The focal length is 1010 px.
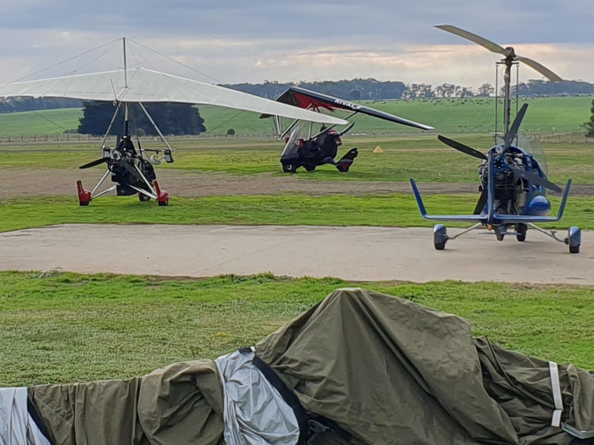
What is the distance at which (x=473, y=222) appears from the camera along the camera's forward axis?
1869cm

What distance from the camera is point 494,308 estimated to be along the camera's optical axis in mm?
12564

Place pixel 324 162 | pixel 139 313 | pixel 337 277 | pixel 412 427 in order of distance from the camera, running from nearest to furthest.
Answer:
pixel 412 427, pixel 139 313, pixel 337 277, pixel 324 162

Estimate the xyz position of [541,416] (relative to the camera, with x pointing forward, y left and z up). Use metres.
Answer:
(4.74, -1.14, -0.90)

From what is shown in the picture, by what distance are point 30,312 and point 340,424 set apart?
8802mm

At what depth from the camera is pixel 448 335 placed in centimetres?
482

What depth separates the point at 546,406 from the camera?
15.6 ft

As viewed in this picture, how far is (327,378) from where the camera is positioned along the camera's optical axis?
475 cm

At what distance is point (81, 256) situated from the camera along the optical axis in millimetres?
18349

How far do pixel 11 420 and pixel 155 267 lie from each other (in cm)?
1151

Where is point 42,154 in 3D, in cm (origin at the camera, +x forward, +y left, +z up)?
(7292, 1800, 495)

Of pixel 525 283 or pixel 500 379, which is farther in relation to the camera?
pixel 525 283

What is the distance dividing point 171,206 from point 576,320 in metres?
18.2

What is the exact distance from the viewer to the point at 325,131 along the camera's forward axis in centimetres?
4601

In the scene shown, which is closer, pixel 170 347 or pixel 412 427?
pixel 412 427

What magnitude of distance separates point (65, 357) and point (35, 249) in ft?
31.9

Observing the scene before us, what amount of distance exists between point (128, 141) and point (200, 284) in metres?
14.4

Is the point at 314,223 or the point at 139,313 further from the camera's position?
the point at 314,223

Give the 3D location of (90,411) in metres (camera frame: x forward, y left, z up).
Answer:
(5.19, 1.02, -0.93)

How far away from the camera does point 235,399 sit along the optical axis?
16.0 feet

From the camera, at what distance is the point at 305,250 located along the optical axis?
1861 centimetres

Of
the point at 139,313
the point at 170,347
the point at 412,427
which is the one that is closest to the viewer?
the point at 412,427

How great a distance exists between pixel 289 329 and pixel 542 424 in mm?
1274
